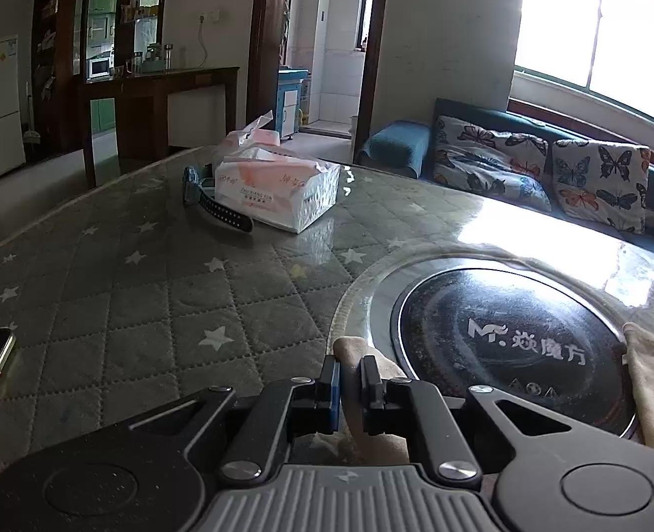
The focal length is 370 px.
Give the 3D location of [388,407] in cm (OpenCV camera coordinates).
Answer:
(1.8, 4.1, 10.2)

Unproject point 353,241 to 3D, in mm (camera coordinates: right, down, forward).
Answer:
(27, -25, 391)

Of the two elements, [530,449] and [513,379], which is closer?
[530,449]

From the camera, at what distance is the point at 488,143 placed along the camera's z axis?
5.446ft

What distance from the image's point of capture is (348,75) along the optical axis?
384.5 cm

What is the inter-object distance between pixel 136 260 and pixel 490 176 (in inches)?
61.74

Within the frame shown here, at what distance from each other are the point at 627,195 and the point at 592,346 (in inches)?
72.65

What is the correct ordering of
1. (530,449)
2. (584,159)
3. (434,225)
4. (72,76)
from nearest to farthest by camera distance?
(530,449), (434,225), (584,159), (72,76)

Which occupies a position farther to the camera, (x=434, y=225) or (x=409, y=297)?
(x=434, y=225)

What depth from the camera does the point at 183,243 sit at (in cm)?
36.0

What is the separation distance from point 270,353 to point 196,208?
259 millimetres

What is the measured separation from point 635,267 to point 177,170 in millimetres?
725

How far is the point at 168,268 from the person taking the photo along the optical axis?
12.61 inches

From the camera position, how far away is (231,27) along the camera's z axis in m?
2.053

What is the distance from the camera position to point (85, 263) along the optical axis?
0.317m

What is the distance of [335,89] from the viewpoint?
3.975 metres

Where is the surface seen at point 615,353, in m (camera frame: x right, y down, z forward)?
(0.266, 0.080, 0.260)

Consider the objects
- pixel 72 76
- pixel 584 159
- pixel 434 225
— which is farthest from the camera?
pixel 72 76

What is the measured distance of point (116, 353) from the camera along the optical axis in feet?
0.743

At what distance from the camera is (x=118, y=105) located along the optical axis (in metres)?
2.496

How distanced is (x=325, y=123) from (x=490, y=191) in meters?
3.015

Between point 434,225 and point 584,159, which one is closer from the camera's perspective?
point 434,225

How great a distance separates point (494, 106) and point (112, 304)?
6.876 feet
